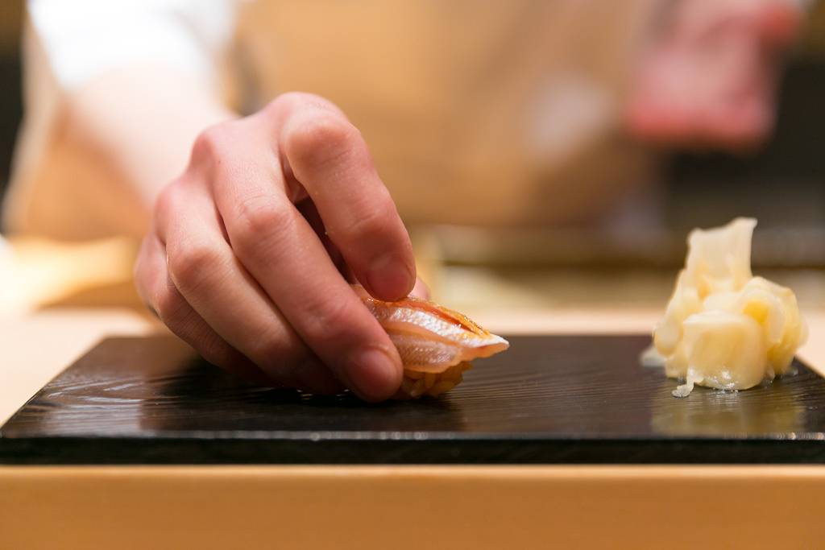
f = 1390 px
measured distance the spot at pixel (276, 265) to the nigiri sushi at pixel (432, 342) (inches): 2.0
sensor-to-spot at pixel (276, 265) distance (inches): 16.3
dist the spot at pixel (474, 463) to the spot at pixel (739, 301) (inches): 4.5
farther from lens, the spot at pixel (368, 439) or the spot at pixel (739, 301): spot at pixel (739, 301)
the nigiri sushi depth from viewpoint (inches): 16.4
sensor-to-spot at pixel (474, 463) distance (inches): 14.8
